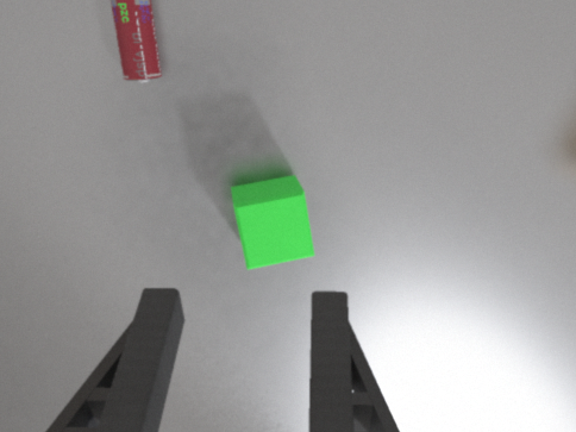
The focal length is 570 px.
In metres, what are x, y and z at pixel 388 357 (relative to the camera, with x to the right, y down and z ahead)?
(0.051, 0.072, 0.288)

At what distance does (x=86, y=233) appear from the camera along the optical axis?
249 mm

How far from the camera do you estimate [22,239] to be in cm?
24.6

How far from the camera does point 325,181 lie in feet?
0.84

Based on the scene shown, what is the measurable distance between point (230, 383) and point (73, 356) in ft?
0.24

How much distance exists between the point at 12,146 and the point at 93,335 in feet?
0.29

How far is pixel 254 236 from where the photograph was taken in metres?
0.23

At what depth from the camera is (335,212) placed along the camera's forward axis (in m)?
0.26

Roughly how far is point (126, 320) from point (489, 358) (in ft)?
0.61

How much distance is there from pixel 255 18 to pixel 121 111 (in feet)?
0.21

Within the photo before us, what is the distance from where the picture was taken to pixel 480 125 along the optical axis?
0.840ft

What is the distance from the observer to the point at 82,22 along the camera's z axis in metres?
0.22

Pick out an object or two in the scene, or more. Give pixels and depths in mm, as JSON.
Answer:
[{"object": "cube", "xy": [273, 221], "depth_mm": 228}, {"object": "battery", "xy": [132, 12], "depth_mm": 212}]

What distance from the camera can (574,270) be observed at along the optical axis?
0.29m

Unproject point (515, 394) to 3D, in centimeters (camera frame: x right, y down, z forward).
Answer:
(12.5, 9.8, 30.7)
